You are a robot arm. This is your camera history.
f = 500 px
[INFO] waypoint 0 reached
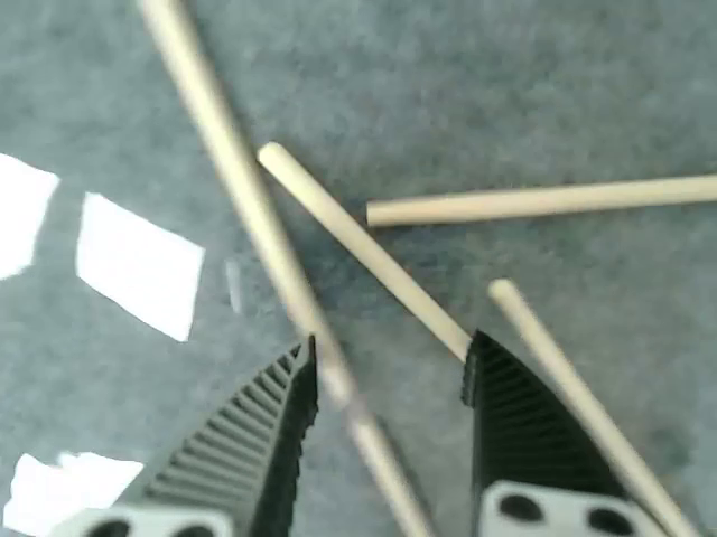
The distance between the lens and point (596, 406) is 13.8 cm.
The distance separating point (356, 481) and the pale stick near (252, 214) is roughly 8.4 cm.
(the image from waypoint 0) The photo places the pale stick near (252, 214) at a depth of 11.2 cm.
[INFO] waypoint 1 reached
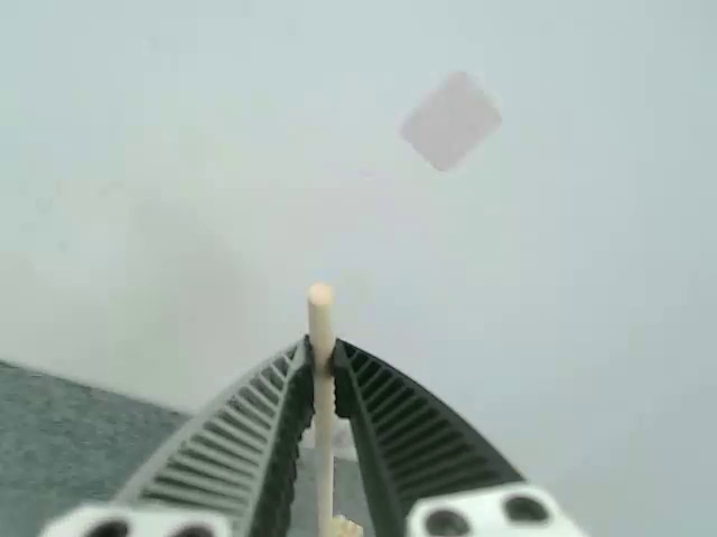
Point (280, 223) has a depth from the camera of 40.4 cm.
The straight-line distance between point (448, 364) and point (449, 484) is 47.1 cm.
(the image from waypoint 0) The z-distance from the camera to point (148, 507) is 7.6 cm.
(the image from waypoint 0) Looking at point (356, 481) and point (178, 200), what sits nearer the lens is point (178, 200).
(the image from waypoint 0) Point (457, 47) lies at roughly 10.4 cm from the camera.
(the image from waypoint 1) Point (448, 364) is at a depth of 54.2 cm.
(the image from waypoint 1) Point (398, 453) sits 9.0 cm from the camera.
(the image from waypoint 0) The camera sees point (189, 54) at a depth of 10.1 cm.
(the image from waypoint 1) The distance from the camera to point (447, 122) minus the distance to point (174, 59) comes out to 5.3 cm.
